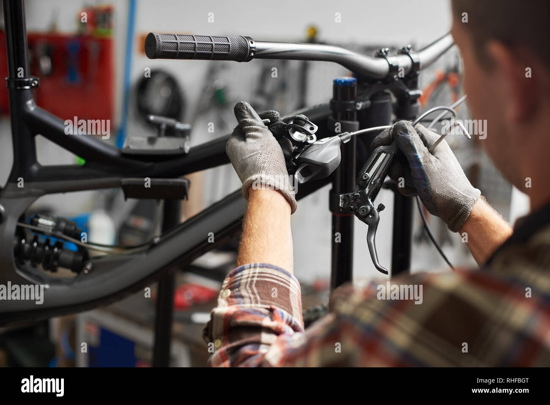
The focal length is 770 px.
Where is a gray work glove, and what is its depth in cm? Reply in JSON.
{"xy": [430, 172], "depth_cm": 99.6}
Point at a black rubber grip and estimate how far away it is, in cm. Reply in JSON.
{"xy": [199, 47], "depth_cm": 90.7}
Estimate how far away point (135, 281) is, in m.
1.082
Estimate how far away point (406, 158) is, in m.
0.997
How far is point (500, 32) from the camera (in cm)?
69.8
